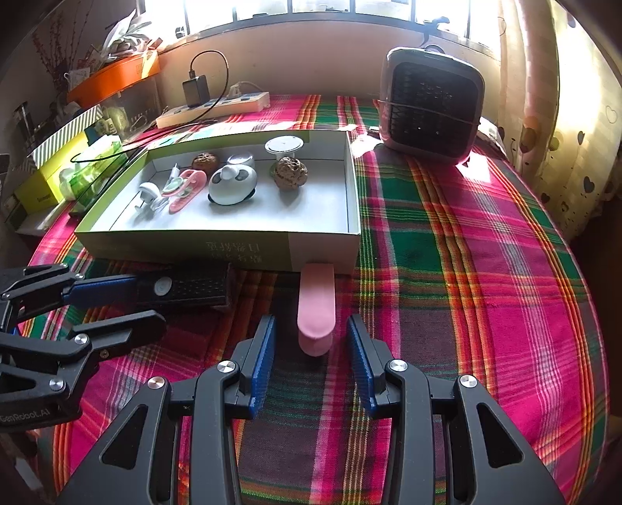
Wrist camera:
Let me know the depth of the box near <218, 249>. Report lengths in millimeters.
134 mm
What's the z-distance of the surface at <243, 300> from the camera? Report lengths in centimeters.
13.9 cm
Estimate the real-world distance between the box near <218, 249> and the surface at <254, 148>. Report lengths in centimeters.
14.3 cm
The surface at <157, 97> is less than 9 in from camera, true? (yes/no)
no
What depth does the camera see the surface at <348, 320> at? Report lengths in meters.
0.114 m
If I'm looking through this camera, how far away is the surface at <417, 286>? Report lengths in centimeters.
14.1 cm
